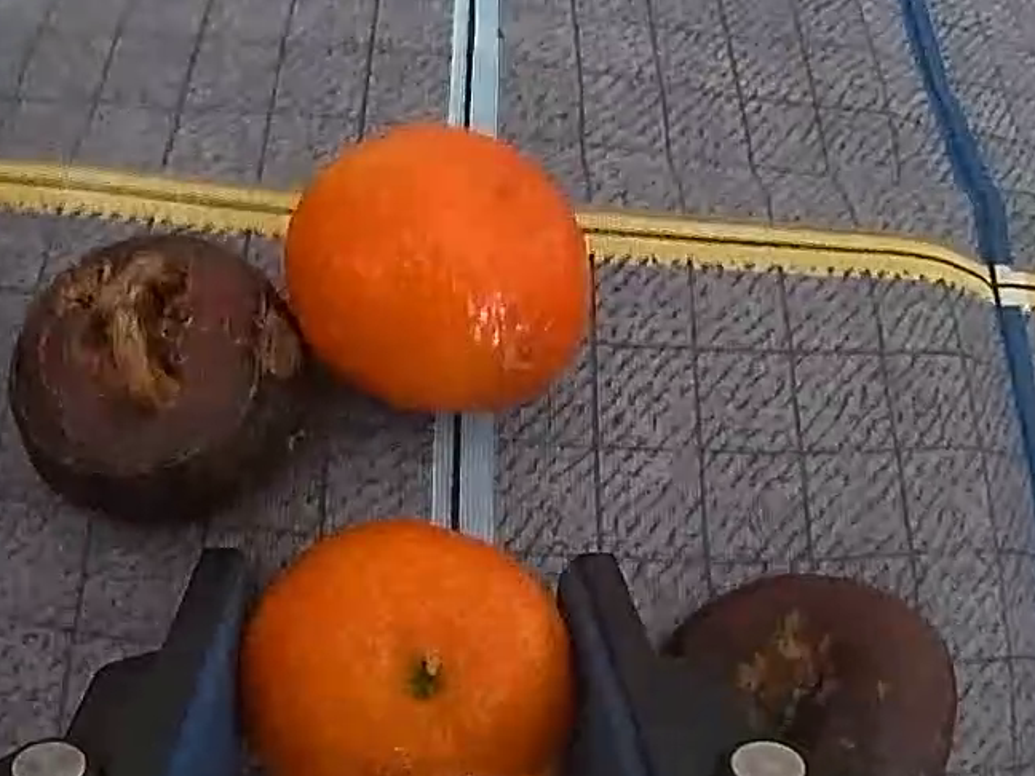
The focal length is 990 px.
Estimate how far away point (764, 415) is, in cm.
14.7
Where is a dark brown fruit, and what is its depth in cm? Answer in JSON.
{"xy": [155, 396], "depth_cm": 11.5}
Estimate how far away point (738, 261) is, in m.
0.161
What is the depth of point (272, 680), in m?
0.100
